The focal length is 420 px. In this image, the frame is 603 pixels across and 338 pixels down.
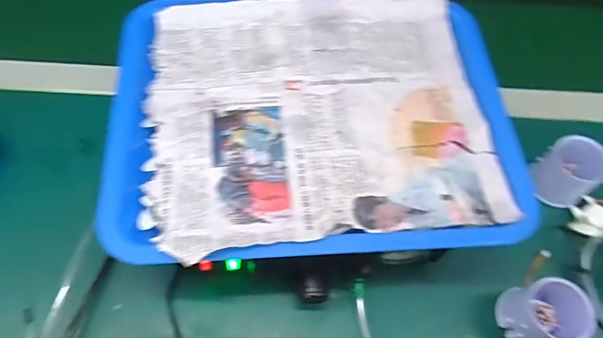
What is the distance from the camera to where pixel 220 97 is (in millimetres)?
372

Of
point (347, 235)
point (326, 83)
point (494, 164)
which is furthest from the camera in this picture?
point (326, 83)

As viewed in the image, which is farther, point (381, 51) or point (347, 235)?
point (381, 51)

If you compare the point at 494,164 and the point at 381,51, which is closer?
the point at 494,164

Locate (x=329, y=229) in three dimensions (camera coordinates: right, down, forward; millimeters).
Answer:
(21, 45, 304)

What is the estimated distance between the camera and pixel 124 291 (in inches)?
14.29

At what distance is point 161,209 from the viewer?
316mm

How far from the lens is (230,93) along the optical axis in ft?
1.23

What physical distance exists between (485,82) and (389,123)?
102 millimetres

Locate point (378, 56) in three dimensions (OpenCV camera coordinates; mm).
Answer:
(72, -104, 402)

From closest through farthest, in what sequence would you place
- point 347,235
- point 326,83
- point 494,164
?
point 347,235 < point 494,164 < point 326,83

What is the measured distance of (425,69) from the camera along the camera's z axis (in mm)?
399

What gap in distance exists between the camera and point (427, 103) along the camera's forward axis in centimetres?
38.0

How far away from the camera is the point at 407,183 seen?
33.9 cm

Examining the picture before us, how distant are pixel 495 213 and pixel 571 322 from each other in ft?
0.39

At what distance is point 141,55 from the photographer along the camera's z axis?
0.39 meters

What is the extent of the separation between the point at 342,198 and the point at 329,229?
0.03 meters

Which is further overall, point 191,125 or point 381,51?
point 381,51

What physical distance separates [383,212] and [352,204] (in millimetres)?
25

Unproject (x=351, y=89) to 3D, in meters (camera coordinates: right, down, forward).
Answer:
(0.044, -0.070, 0.380)

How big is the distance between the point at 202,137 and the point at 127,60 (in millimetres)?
106

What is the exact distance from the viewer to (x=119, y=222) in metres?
0.30

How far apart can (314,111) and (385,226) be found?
11.9cm
